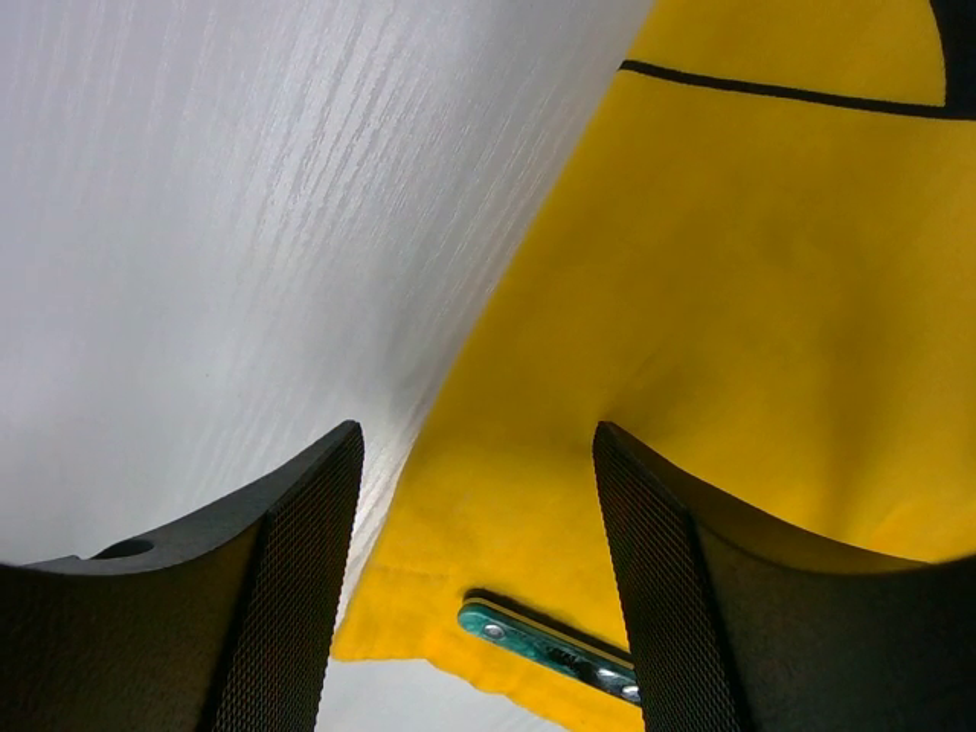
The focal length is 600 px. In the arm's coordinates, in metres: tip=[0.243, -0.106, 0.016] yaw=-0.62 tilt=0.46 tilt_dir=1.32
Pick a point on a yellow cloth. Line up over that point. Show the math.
Yellow cloth: at (740, 278)
Where the gripper would land: (477, 439)
Error right in the image ≈ 0.056 m
Error up in the image ≈ 0.046 m
Image right, in the arm's axes = (cos(yaw), sin(yaw)) = (cos(-0.62), sin(-0.62)) = (0.814, -0.581)
Image up, in the arm's axes = (-sin(yaw), cos(yaw)) = (0.581, 0.814)
Move = error right · image right + error up · image up = 0.056 · (0.814, -0.581) + 0.046 · (0.581, 0.814) = (0.072, 0.005) m
New position = tip + move = (0.243, -0.106) + (0.072, 0.005) = (0.315, -0.101) m
Length of the move = √(0.072² + 0.005²) = 0.072 m
Lined up before the move (within 0.02 m)? 0.072 ≥ 0.02, so no
